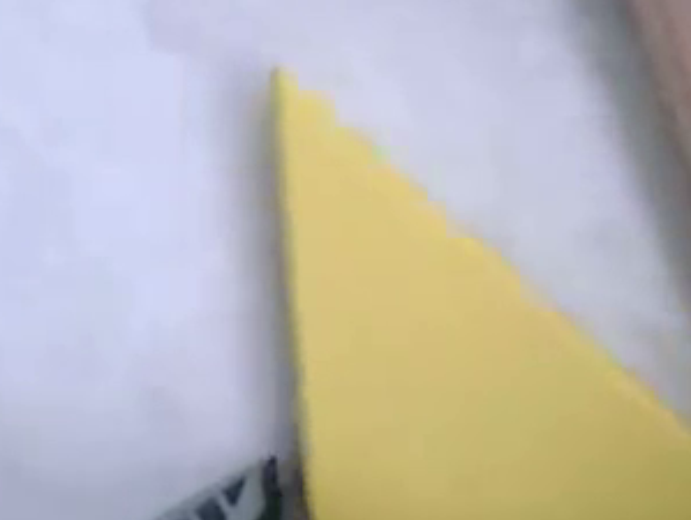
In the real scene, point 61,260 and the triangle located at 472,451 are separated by 5.2 cm, point to point.
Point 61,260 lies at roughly 12.0 cm from the camera.
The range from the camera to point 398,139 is 11.9 cm.
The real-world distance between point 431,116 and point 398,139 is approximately 0.4 cm.
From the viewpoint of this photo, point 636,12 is 11.5 cm away.
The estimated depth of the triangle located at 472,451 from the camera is 11.7 cm.
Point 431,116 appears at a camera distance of 11.9 cm.
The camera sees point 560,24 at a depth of 11.7 cm.
